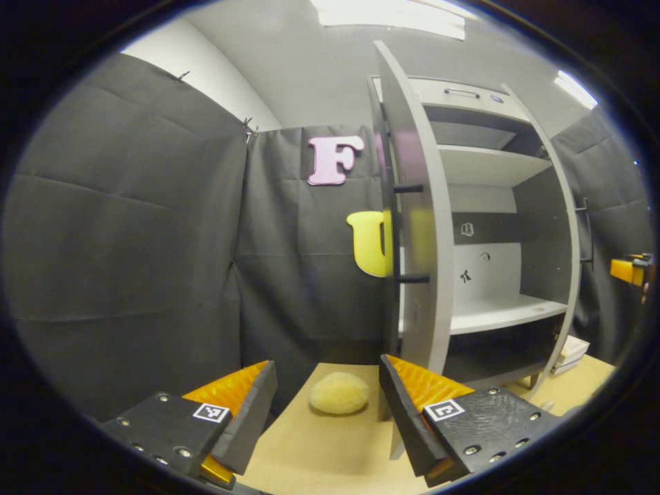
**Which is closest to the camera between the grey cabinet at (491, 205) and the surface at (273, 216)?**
grey cabinet at (491, 205)

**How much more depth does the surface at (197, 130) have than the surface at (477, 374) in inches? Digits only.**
11.6

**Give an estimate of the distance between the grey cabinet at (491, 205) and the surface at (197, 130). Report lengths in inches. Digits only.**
49.8

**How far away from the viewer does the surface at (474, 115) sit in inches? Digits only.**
16.8

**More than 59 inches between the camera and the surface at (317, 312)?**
Nope.

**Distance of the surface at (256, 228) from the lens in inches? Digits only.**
39.5

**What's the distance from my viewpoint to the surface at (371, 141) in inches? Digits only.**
39.9

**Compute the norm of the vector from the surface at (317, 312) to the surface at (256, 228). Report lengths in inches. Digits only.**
20.8

